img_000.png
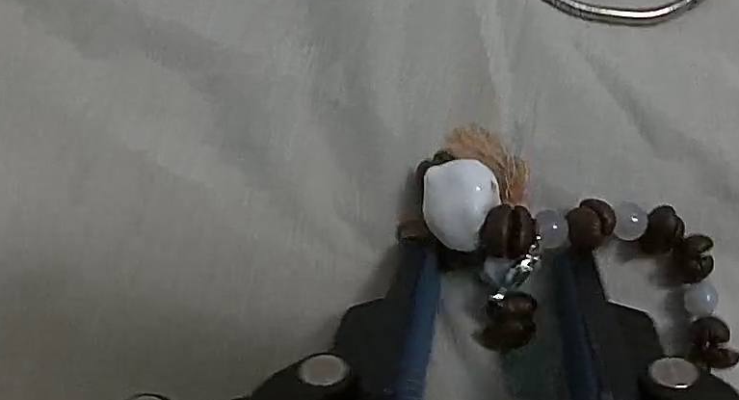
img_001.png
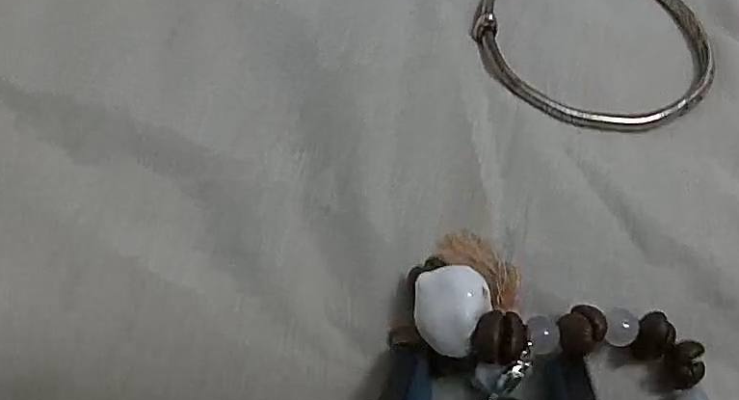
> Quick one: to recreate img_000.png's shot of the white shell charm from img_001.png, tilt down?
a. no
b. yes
b
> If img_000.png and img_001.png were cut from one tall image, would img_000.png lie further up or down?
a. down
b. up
a
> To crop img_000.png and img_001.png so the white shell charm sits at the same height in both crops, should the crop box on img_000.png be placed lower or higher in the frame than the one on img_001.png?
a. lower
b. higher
b
